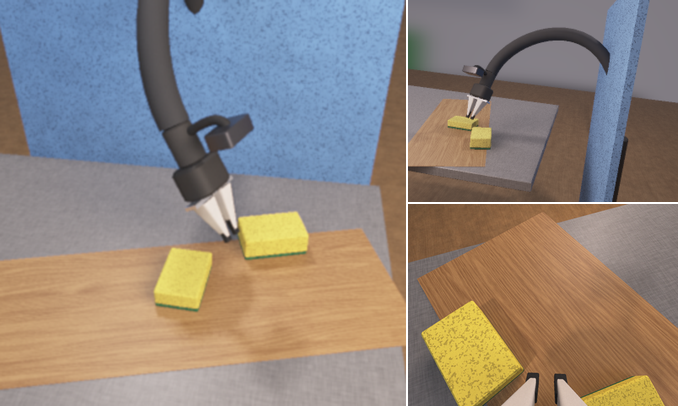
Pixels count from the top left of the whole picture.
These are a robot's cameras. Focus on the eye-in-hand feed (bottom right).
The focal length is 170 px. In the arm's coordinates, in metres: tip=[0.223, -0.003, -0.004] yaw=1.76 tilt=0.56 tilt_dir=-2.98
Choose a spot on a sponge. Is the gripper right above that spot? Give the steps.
Sponge: at (471, 355)
Going straight down, the gripper lands at: (545, 378)
Error right in the image ≈ -0.076 m
Error up in the image ≈ 0.018 m
Image right, in the arm's axes = (cos(yaw), sin(yaw)) = (cos(1.76), sin(1.76)) = (-0.188, 0.982)
Image up, in the arm's axes = (-sin(yaw), cos(yaw)) = (-0.982, -0.188)
Move = error right × image right + error up × image up = -0.076 × (-0.188, 0.982) + 0.018 × (-0.982, -0.188) = (-0.003, -0.078) m
Target = tip + move = (0.223, -0.003) + (-0.003, -0.078) = (0.220, -0.081) m
Length of the move = √((-0.003)² + (-0.078)²) = 0.078 m
Lined up (within 0.02 m)? 0.078 ≥ 0.02, so no
